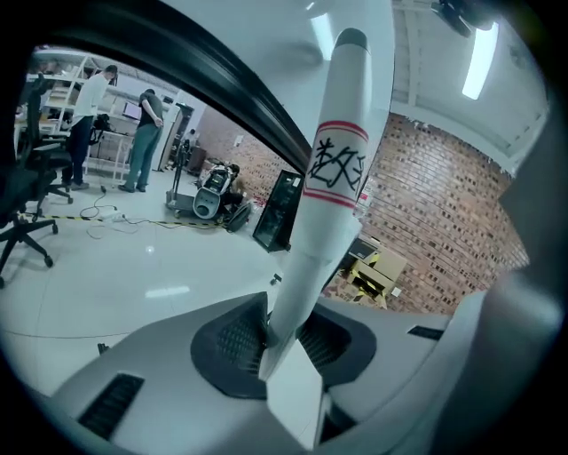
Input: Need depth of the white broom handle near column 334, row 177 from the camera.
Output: ~5.2 cm
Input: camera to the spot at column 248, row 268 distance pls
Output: ~120.8 cm
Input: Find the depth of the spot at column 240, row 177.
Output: ~275.7 cm
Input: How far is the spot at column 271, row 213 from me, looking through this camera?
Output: ~167.9 cm
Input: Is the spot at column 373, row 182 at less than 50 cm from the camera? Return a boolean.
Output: false
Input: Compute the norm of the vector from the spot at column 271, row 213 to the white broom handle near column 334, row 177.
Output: ~163.4 cm
